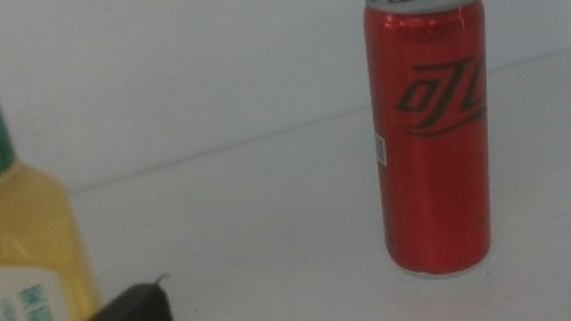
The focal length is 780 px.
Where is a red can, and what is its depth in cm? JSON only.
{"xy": [425, 11], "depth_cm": 32.5}
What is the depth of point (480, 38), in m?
0.346
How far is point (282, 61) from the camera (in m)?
0.569
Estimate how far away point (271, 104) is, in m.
0.578
